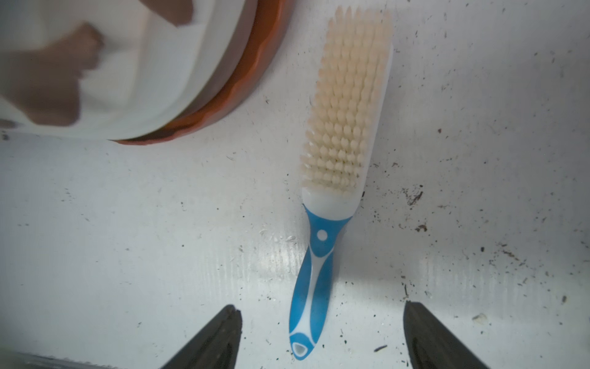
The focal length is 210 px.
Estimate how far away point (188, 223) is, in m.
0.153
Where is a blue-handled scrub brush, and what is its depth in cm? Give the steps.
Pixel: (347, 105)
Endpoints: (301, 177), (363, 190)
Span in the image = sqrt((363 - 301)^2 + (190 - 177)^2) = 63 px
Real span ≈ 3.4 cm
Distance = focal length * real span / span in the image = 210 * 3.4 / 63 = 11.3 cm
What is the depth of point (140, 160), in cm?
15.6
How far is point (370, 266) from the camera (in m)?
0.127
